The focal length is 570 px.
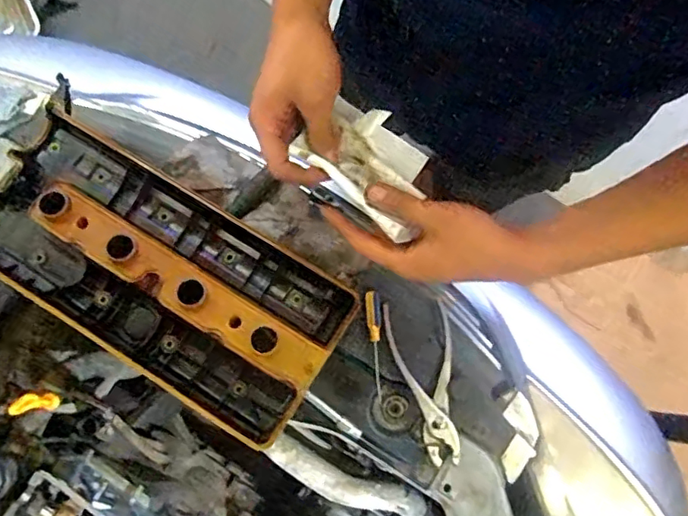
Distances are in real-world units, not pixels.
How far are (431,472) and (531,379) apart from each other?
19.9cm

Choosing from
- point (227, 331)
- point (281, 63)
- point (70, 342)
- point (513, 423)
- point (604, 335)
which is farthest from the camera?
point (604, 335)

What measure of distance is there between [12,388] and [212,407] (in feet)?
1.71

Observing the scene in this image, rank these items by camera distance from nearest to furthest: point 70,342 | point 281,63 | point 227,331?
point 281,63
point 227,331
point 70,342

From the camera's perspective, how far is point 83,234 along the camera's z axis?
61.7 centimetres

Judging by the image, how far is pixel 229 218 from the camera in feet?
2.27

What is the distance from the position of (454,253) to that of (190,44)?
1.34 meters

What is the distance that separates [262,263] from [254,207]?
0.09 m

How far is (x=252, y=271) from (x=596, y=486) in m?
0.48

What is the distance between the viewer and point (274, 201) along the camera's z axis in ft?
2.36

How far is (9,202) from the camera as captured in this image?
2.204 ft

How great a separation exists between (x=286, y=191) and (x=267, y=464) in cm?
61.4

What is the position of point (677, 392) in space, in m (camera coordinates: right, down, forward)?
(0.799, 0.322, 1.383)

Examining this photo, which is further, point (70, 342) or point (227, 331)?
point (70, 342)

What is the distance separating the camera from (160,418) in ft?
3.35

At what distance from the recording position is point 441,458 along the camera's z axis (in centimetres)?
64.8

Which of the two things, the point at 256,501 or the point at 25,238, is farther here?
the point at 256,501

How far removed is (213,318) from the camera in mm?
603

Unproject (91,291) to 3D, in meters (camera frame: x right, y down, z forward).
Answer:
(-0.287, 0.038, 0.644)

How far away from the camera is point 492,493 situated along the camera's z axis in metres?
0.65

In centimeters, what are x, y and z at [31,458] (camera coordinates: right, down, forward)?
(-42.6, 27.3, 77.2)

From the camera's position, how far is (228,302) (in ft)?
2.00

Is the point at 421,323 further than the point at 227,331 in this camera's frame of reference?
Yes
